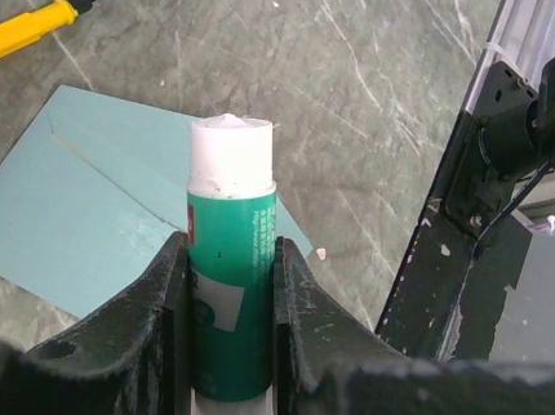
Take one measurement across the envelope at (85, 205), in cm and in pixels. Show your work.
True span ~ 15.2 cm
Edges: (25, 287), (157, 109)
Apparent span = sqrt((157 - 25)**2 + (287 - 109)**2) = 222 px
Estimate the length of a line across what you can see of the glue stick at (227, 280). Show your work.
True span ~ 1.5 cm
Edges: (192, 280), (270, 280)
Apparent span = 270 - 192 = 78 px
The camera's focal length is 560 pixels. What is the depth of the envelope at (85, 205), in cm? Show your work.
Distance = focal length * true span / apparent span = 560 * 15.2 / 222 = 38.3 cm
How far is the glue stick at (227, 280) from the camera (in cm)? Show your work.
Distance = focal length * true span / apparent span = 560 * 1.5 / 78 = 10.8 cm
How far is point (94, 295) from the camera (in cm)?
36.4
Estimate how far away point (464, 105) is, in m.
0.567
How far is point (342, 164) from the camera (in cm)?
48.1
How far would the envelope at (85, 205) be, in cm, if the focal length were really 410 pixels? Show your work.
Distance = focal length * true span / apparent span = 410 * 15.2 / 222 = 28.1 cm
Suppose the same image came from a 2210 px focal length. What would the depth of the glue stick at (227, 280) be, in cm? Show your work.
Distance = focal length * true span / apparent span = 2210 * 1.5 / 78 = 42.5 cm
